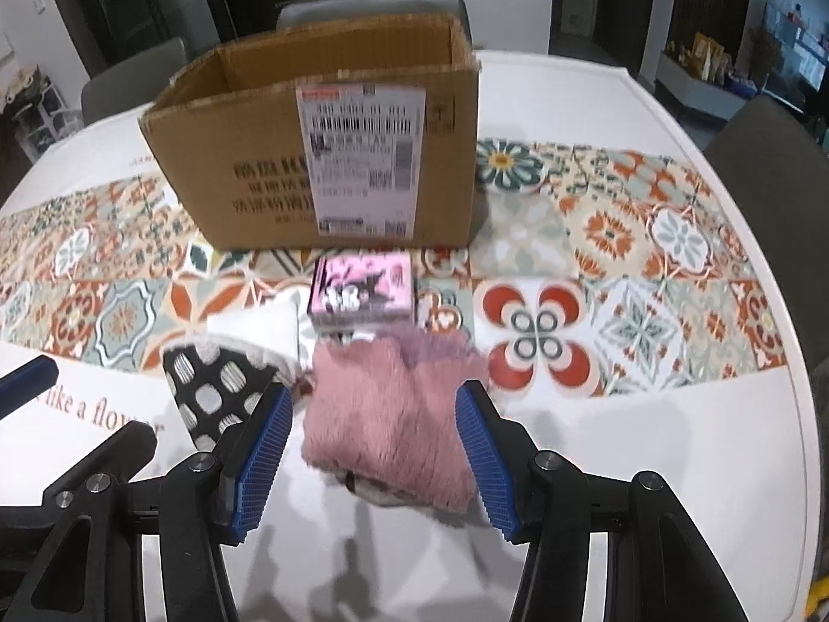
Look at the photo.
For a 4 inches opening, is the pink tissue pack at <355, 291> narrow enough?
1) No 2) Yes
-> 2) Yes
If I drew a straight line from the pink tissue pack at <355, 291> to the pink fluffy cloth at <378, 418>, how long would it be?
1) 1.7 inches 2) 3.6 inches
-> 2) 3.6 inches
Camera distance of the pink fluffy cloth?
1) 1.8 inches 2) 0.9 inches 3) 3.6 inches 4) 7.1 inches
-> 4) 7.1 inches
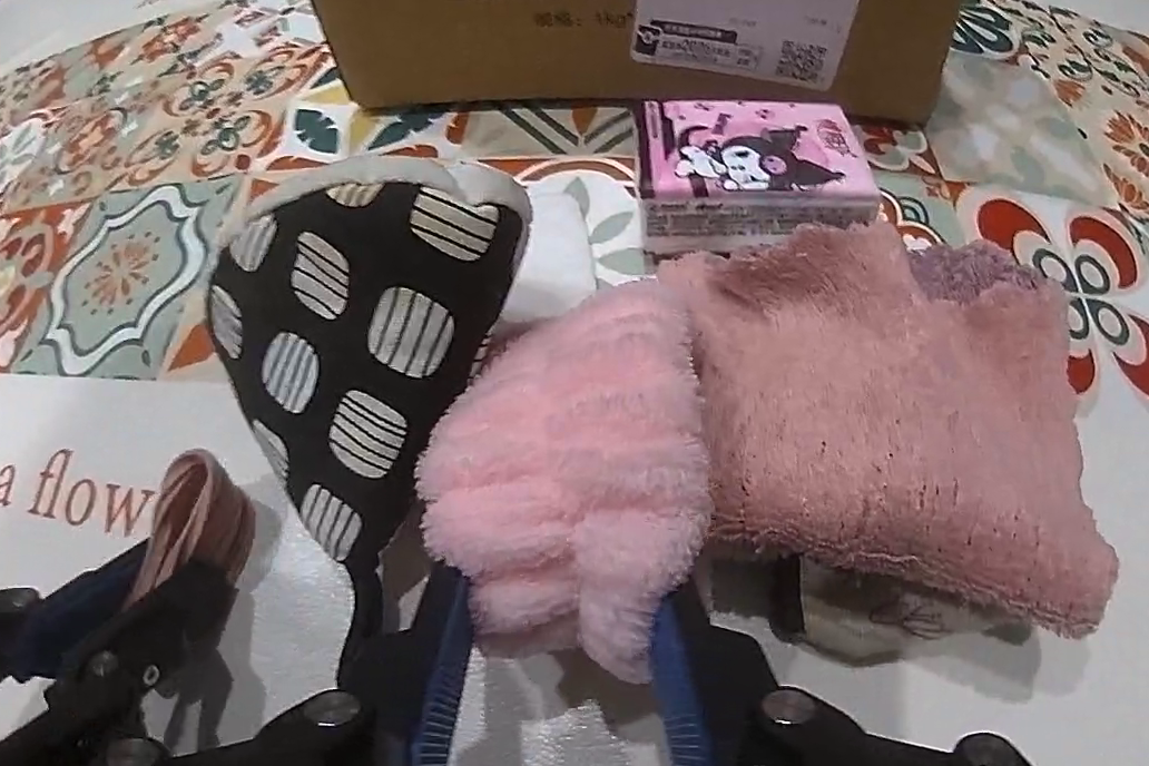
For a 0.95 inches opening, is the fluffy pink cloth at <561, 477> narrow enough?
1) No 2) Yes
-> 1) No
Camera distance of the fluffy pink cloth at <561, 477>?
1) 4.5 inches 2) 2.5 inches
-> 1) 4.5 inches
